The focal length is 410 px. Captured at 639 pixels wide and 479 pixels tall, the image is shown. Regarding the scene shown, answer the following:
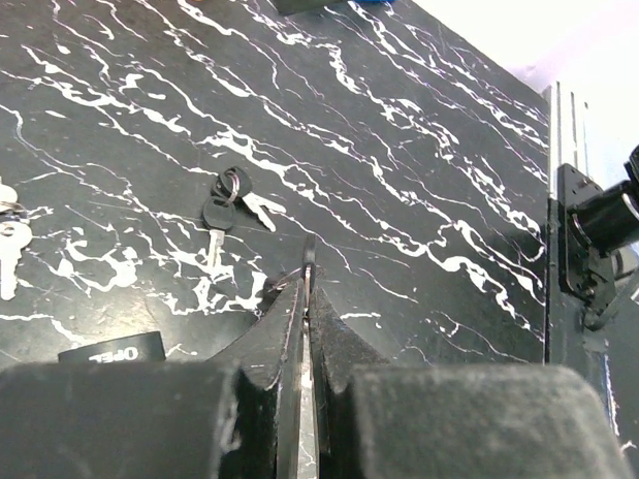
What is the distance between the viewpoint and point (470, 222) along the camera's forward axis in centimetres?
38.5

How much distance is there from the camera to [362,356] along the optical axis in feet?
0.270

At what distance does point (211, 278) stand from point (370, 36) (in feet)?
1.170

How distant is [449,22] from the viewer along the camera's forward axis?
57.2cm

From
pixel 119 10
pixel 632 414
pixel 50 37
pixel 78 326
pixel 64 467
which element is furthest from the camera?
pixel 632 414

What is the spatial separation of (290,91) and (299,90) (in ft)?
0.035

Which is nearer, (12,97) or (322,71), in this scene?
(12,97)

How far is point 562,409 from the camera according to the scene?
0.105ft

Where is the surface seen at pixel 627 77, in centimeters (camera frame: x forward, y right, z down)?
(59.1, 44.3, -23.3)

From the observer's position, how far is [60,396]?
32 millimetres

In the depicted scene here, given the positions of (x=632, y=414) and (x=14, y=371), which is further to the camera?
(x=632, y=414)

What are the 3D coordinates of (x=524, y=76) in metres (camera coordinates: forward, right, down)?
(0.628, 0.316, -0.250)

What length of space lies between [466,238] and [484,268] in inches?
1.23

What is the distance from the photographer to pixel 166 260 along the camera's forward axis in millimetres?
242

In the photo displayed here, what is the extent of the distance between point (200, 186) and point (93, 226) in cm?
7.3

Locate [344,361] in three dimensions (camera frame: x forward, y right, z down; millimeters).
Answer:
(80, 5, 24)

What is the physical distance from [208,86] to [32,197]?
0.514ft

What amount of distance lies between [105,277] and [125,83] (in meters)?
0.152

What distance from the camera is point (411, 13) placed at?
0.535 m

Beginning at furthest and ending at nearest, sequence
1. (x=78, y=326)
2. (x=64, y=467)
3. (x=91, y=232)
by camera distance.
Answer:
(x=91, y=232)
(x=78, y=326)
(x=64, y=467)

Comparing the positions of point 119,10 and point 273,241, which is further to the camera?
point 119,10

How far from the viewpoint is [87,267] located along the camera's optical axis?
220 millimetres

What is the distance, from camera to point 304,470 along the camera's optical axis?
0.221 metres
